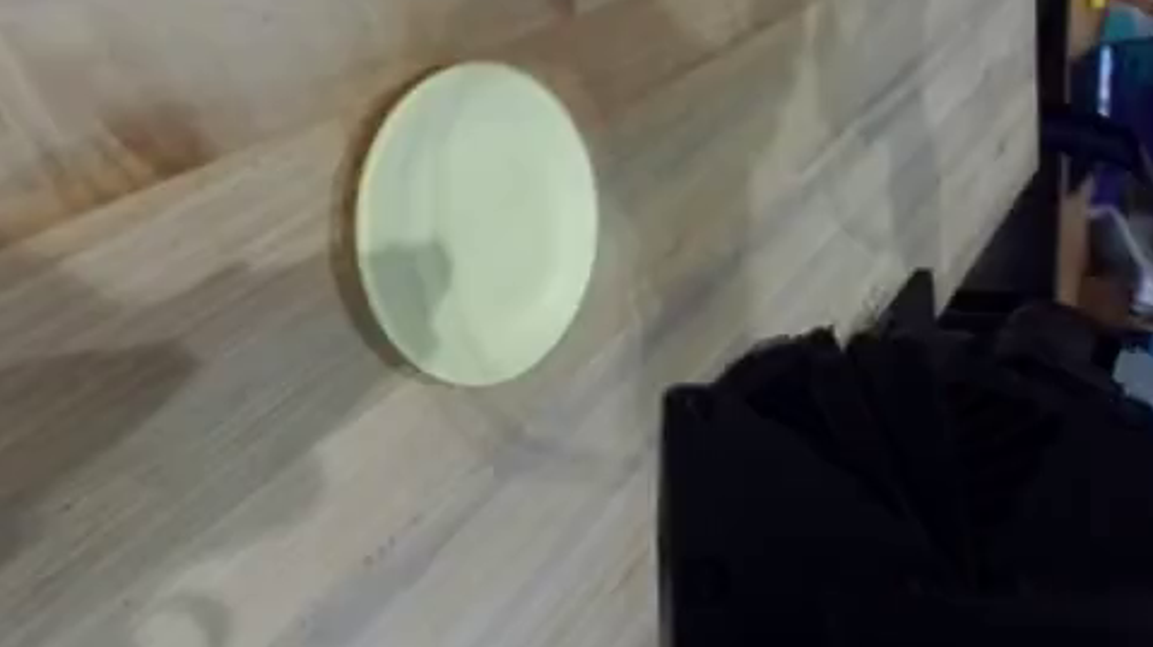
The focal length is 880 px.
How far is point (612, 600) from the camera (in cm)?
40.5
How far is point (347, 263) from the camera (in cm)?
27.6
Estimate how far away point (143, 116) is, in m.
0.224
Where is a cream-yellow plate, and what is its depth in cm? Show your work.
Location: (480, 200)
Edge pixels: (477, 63), (477, 383)
Apparent size = 383 - 63 = 320 px
True size ≈ 11.5 cm
Depth = focal length · true size / apparent size = 880 · 11.5 / 320 = 31.6 cm
